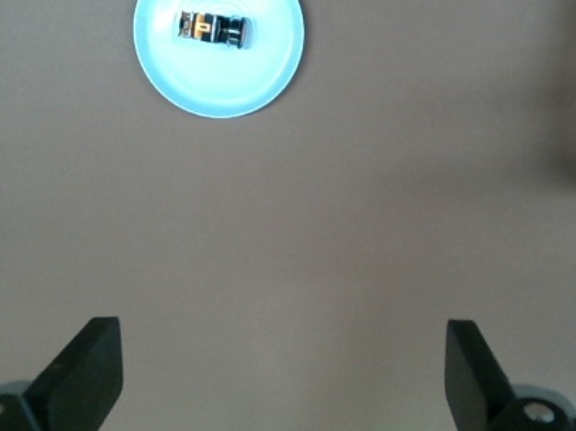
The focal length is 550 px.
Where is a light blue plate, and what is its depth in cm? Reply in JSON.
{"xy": [218, 81], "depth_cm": 61.5}
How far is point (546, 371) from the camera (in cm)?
67.5
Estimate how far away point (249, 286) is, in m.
0.663
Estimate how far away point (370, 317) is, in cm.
66.7
